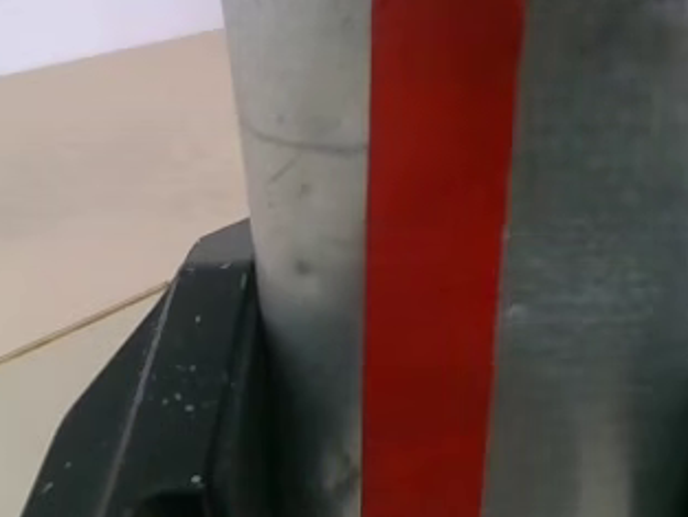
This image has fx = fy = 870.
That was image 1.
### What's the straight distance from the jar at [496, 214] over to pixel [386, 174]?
8 mm

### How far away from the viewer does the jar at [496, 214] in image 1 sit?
59 mm

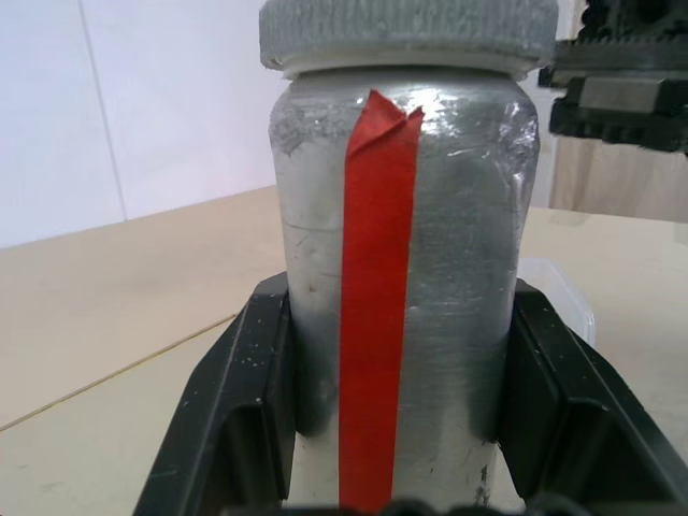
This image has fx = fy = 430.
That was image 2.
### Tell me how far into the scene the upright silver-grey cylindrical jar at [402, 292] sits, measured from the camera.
62 mm

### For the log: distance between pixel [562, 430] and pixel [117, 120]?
729 mm

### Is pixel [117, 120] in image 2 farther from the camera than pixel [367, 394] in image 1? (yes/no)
yes

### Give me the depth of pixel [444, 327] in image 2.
64 mm

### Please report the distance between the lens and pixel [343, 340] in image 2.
64 mm

